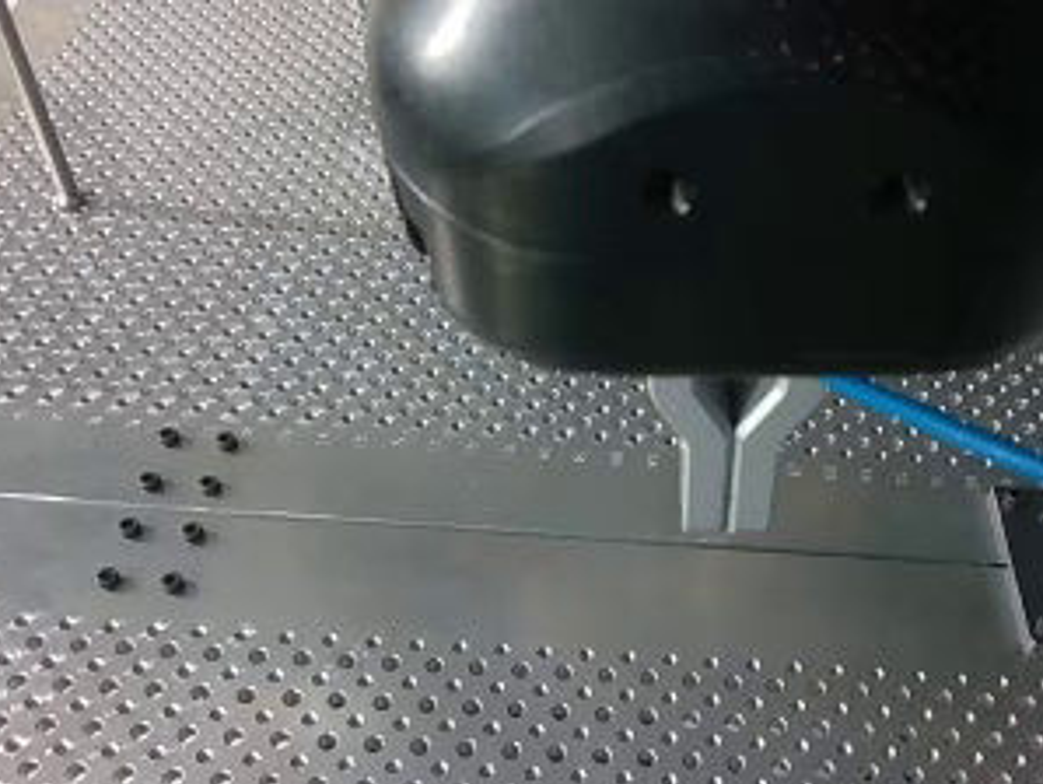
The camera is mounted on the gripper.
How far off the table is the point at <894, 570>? Approx. 0.0 inches.
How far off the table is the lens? Approx. 17.5 inches.
